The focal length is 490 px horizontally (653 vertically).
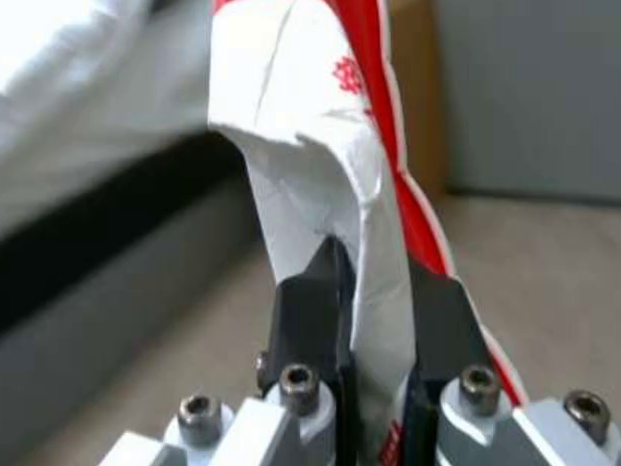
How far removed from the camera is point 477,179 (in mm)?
1313

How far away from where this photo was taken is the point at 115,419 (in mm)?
1003

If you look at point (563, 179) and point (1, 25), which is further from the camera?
point (563, 179)

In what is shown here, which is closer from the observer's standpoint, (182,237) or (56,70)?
(56,70)

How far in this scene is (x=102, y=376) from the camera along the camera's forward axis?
1.085 meters

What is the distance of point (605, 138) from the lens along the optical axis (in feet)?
3.556

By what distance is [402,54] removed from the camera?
1.121m

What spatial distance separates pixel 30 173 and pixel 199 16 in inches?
18.83

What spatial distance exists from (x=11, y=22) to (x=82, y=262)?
13.96 inches

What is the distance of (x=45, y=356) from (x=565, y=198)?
1194mm

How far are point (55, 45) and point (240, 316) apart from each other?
1.862 ft

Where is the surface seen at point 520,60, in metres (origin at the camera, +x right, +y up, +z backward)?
(0.491, 0.300, -1.150)

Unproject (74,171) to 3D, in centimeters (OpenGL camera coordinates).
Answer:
(-45.6, 8.7, -96.9)

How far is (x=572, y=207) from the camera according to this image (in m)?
1.156

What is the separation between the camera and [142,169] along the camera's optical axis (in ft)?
3.709

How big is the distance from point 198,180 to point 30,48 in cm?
45.5

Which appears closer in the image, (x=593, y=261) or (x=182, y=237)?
(x=593, y=261)

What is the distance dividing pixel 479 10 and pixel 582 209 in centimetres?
42.8

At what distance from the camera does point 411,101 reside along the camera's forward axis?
1.168 m

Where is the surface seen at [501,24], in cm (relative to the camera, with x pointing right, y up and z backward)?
(44.5, 36.2, -115.2)

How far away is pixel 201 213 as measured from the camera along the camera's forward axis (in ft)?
4.185
